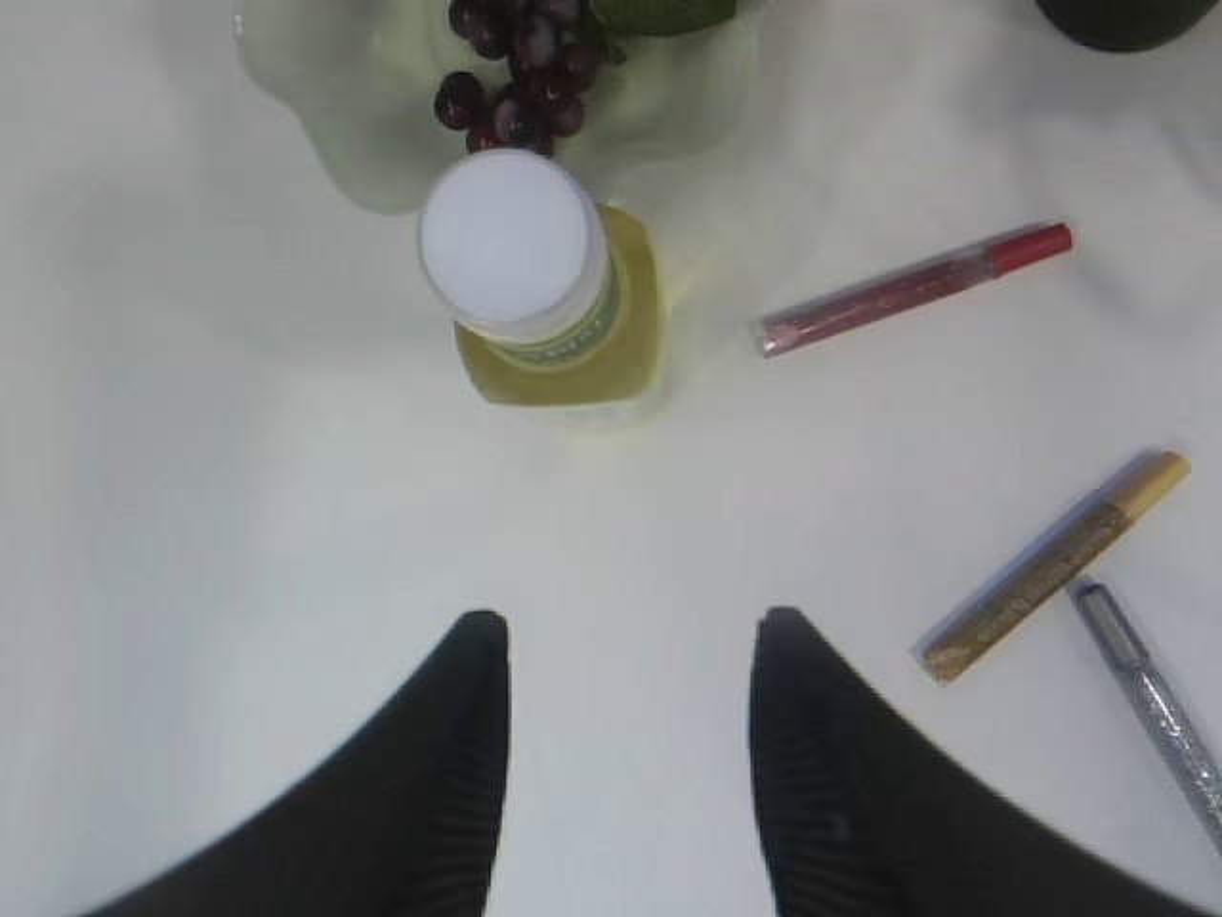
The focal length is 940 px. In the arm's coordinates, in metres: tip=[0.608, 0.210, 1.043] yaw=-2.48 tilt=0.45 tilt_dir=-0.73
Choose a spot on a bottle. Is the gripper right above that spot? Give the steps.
Bottle: pixel (545, 276)
Where the gripper would land: (674, 549)
Gap right in the picture ≈ -0.024 m
Gap up in the picture ≈ 0.069 m
Picture right, in the arm's axes = (cos(yaw), sin(yaw)) = (cos(-2.48), sin(-2.48)) = (-0.789, -0.614)
Picture up, in the arm's axes = (-sin(yaw), cos(yaw)) = (0.614, -0.789)
Move = gap right * picture right + gap up * picture up = -0.024 * (-0.789, -0.614) + 0.069 * (0.614, -0.789) = (0.061, -0.040) m
Target = tip + move = (0.608, 0.210) + (0.061, -0.040) = (0.669, 0.170) m
Length of the move = sqrt(0.061^2 + (-0.040)^2) = 0.073 m
Lined up (within 0.02 m)? 0.073 >= 0.02, so no
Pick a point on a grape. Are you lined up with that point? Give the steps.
Grape: pixel (461, 94)
Where the gripper would land: (674, 549)
Gap right in the picture ≈ -0.087 m
Gap up in the picture ≈ 0.183 m
Picture right, in the arm's axes = (cos(yaw), sin(yaw)) = (cos(-2.48), sin(-2.48)) = (-0.789, -0.614)
Picture up, in the arm's axes = (-sin(yaw), cos(yaw)) = (0.614, -0.789)
Move = gap right * picture right + gap up * picture up = -0.087 * (-0.789, -0.614) + 0.183 * (0.614, -0.789) = (0.181, -0.091) m
Target = tip + move = (0.608, 0.210) + (0.181, -0.091) = (0.789, 0.119) m
Length of the move = sqrt(0.181^2 + (-0.091)^2) = 0.203 m
Lined up (within 0.02 m)? 0.203 >= 0.02, so no
